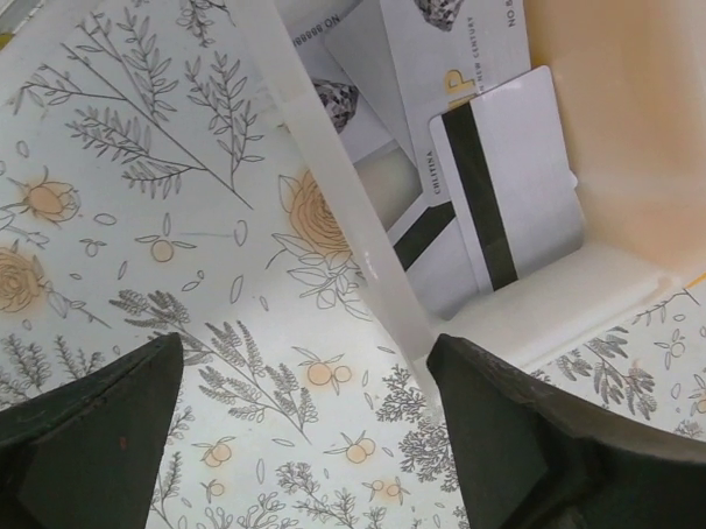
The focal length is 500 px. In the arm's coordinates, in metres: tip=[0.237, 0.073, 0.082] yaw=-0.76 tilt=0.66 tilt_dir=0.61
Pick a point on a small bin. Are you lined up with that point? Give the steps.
Small bin: at (661, 63)
Going straight down, the gripper lands at: (288, 289)
Error right in the picture ≈ 0.105 m
Error up in the picture ≈ 0.083 m
Picture right, in the arm's axes = (cos(yaw), sin(yaw)) = (cos(-0.76), sin(-0.76)) = (0.725, -0.689)
Picture up, in the arm's axes = (-sin(yaw), cos(yaw)) = (0.689, 0.725)
Move = error right × picture right + error up × picture up = 0.105 × (0.725, -0.689) + 0.083 × (0.689, 0.725) = (0.133, -0.012) m
New position = tip + move = (0.237, 0.073) + (0.133, -0.012) = (0.370, 0.061) m
Distance to move = √(0.133² + (-0.012)²) = 0.134 m
Lined up (within 0.02 m)? 0.134 ≥ 0.02, so no
